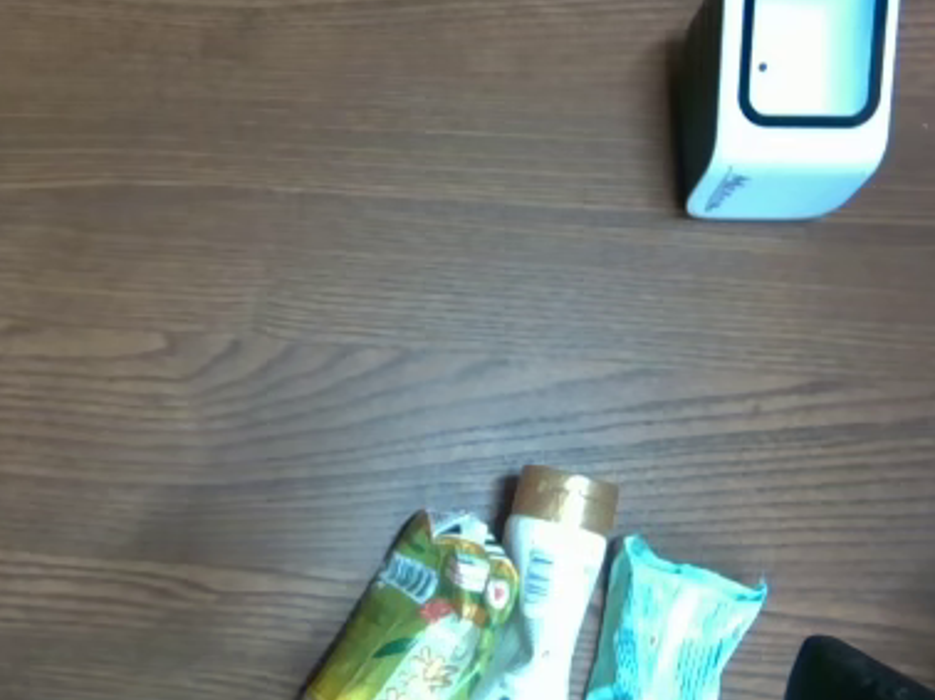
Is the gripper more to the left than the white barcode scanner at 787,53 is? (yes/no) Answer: yes
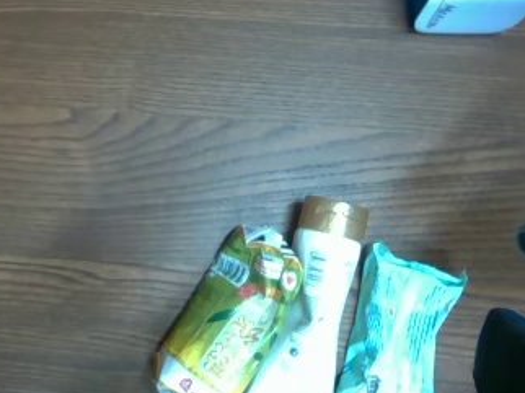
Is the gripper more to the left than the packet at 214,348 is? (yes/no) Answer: yes
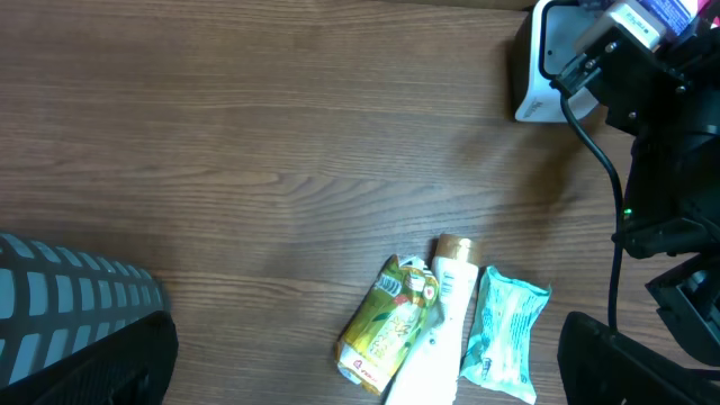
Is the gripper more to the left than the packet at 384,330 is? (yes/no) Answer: yes
